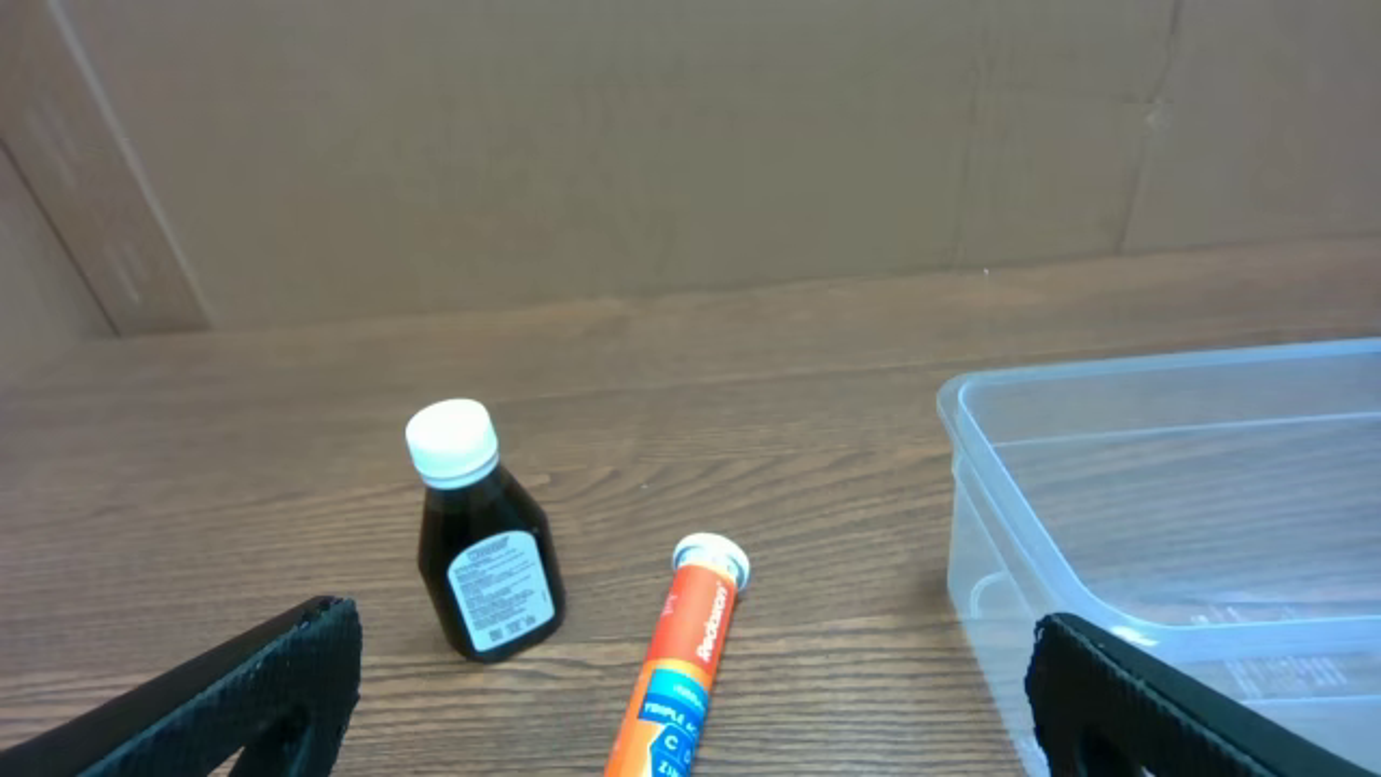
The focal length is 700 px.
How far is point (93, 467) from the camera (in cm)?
45.3
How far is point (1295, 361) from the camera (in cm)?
26.2
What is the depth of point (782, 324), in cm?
54.3
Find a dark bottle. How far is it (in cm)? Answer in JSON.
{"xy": [486, 553], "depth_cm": 26.7}
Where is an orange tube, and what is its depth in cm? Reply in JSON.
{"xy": [670, 704], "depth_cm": 24.0}
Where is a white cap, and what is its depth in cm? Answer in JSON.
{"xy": [454, 443], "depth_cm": 25.2}
